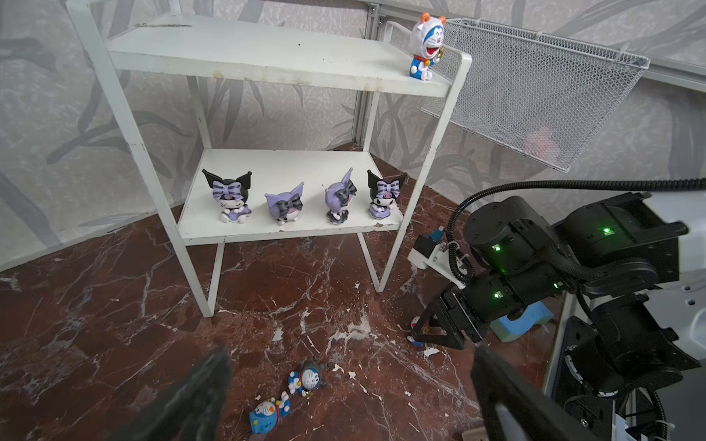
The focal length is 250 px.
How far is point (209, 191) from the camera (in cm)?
34.1
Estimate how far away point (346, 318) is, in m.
0.416
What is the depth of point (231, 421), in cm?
30.2
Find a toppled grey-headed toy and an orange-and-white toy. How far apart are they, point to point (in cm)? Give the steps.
Toppled grey-headed toy: at (311, 377), depth ≈ 32.3 cm
Orange-and-white toy: at (423, 46), depth ≈ 21.9 cm
Offset across the image ≈ 35.5 cm
Depth offset = 32.3 - 21.9 = 10.4 cm
Straight-line distance = sqrt(offset across the image^2 + depth offset^2) = sqrt(35.5^2 + 10.4^2) = 37.0 cm
